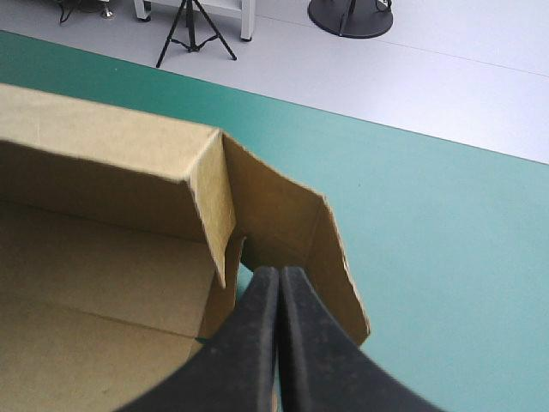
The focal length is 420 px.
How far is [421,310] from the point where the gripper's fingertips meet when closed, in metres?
0.431

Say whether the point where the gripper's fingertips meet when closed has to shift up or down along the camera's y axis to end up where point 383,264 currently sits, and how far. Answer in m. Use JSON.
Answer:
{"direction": "down", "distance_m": 0.067}

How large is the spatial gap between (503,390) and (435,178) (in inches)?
11.59

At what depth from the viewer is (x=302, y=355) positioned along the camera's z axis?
76 mm

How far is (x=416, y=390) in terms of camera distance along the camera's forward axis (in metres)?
0.442

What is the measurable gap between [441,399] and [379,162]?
33.1 centimetres

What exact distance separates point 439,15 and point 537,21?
66.0 cm

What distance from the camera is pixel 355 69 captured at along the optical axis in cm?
224.2

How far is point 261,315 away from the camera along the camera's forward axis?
9.0cm

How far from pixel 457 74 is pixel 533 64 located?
50.6 cm

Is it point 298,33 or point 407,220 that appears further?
point 298,33

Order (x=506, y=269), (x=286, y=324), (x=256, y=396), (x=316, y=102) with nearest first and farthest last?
1. (x=256, y=396)
2. (x=286, y=324)
3. (x=506, y=269)
4. (x=316, y=102)

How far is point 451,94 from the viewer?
2161 mm

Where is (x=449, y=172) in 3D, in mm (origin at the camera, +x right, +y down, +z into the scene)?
(269, -21, 652)

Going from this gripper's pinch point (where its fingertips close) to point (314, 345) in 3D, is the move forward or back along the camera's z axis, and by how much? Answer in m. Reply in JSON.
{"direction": "back", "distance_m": 0.043}

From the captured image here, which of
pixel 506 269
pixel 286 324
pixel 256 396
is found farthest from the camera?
pixel 506 269

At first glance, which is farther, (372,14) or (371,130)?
(372,14)

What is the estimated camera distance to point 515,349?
48.1 cm

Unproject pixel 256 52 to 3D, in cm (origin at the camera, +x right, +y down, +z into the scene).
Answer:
(-9.7, -73.2, 233.2)

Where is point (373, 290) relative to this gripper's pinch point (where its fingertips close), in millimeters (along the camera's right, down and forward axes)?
(119, 93, 389)

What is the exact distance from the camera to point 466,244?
1.863ft

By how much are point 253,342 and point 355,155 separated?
1.948 ft

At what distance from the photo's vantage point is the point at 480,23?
2658 mm

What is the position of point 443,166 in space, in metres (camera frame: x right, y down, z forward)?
(0.263, -0.031, 0.658)

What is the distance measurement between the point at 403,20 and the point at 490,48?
52.5 centimetres

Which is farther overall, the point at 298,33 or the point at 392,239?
the point at 298,33

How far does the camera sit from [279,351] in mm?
109
